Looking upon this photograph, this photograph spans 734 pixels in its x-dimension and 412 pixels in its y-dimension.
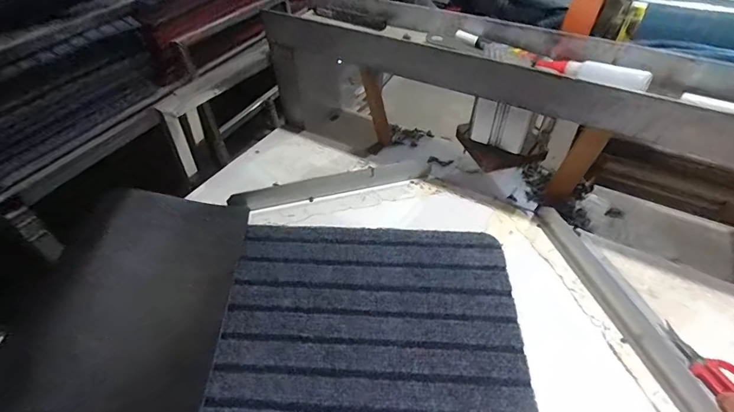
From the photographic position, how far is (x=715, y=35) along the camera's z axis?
4.063 feet

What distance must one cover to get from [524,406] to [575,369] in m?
0.076

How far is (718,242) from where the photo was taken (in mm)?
539

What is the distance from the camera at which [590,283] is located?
0.490 metres

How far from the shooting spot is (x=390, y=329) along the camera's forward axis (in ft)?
1.463

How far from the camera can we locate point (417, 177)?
2.067 ft

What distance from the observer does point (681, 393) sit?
393 millimetres

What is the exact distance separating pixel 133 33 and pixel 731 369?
1.124m

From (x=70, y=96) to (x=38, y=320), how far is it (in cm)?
63.5

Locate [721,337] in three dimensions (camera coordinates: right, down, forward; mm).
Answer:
(392, 146, 434)

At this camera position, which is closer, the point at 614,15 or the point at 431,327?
the point at 431,327

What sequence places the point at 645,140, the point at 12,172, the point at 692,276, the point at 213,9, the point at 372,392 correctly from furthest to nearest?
the point at 213,9, the point at 12,172, the point at 692,276, the point at 645,140, the point at 372,392

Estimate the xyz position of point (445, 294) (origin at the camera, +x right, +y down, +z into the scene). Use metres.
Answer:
(0.095, 0.107, 0.473)

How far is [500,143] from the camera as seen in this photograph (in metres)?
0.562

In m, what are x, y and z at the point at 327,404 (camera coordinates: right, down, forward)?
(-0.040, 0.198, 0.391)

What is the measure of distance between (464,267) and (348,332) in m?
0.169

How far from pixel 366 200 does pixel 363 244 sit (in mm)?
87

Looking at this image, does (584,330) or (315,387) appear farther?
(584,330)

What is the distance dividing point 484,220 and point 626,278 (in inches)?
7.34

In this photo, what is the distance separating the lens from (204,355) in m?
0.430

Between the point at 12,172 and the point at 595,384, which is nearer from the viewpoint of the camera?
the point at 595,384

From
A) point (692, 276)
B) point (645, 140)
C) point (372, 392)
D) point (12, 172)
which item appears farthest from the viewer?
point (12, 172)

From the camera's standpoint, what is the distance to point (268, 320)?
0.455 meters
